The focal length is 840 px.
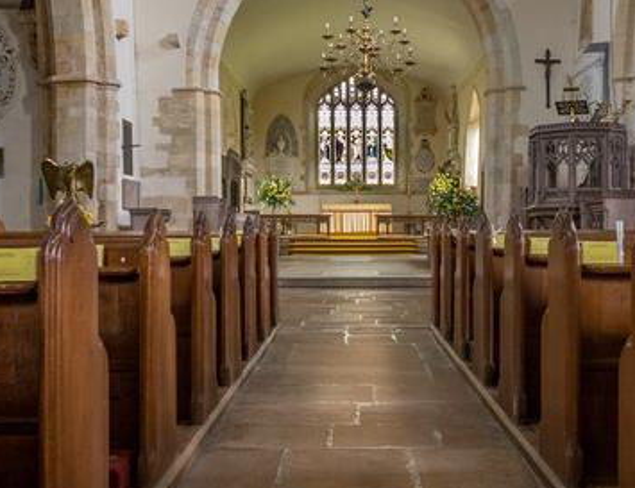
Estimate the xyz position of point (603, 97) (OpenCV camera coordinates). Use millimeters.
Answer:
(3761, -1925, 10906)

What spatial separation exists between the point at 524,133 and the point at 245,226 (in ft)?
24.2

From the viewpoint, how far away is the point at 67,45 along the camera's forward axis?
1058cm

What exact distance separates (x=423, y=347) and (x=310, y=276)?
216 inches

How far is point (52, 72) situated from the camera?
10.7 meters

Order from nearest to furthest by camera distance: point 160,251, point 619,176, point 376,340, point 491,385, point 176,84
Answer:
point 160,251, point 491,385, point 376,340, point 619,176, point 176,84

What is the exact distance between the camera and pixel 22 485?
2027mm

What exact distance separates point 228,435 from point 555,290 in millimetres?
1534

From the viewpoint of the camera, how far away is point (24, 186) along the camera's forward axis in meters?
11.0

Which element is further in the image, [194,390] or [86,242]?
[194,390]

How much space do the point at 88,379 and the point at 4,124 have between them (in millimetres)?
9873

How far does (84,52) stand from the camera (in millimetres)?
10569

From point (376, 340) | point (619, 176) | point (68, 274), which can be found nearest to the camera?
point (68, 274)

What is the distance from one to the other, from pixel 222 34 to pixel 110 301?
33.3 ft

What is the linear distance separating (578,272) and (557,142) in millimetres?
7746

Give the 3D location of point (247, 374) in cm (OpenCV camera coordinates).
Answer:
(-41, 77, 489)

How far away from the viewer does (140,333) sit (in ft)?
9.16

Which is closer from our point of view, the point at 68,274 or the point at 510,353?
the point at 68,274

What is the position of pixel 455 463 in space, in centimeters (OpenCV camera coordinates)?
(51, 82, 308)

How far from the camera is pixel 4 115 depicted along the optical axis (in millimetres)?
11132

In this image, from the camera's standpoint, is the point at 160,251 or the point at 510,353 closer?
the point at 160,251

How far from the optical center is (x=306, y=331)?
6790mm

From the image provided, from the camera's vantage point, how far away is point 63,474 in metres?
1.94
